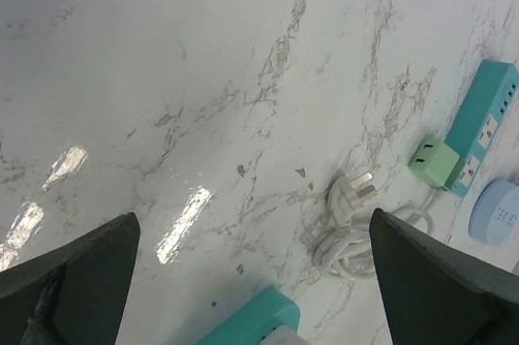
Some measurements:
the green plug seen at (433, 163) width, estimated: 4.1 cm.
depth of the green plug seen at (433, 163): 41.6 cm.
